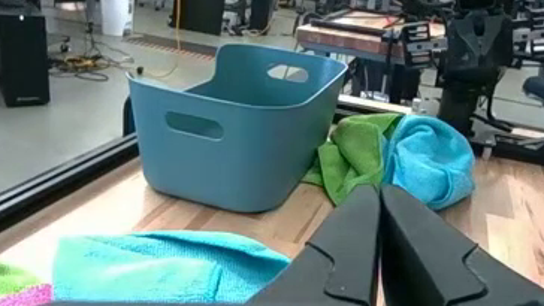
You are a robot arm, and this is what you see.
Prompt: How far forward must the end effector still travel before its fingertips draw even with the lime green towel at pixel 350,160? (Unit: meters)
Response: 0.406 m.

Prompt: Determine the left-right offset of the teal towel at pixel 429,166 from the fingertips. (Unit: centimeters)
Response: 9.0 cm right.

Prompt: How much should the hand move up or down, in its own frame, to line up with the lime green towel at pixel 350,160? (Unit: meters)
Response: 0.169 m down.

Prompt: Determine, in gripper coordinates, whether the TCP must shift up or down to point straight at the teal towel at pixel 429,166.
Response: Down.

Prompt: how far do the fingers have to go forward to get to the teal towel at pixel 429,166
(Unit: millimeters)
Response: 395 mm.

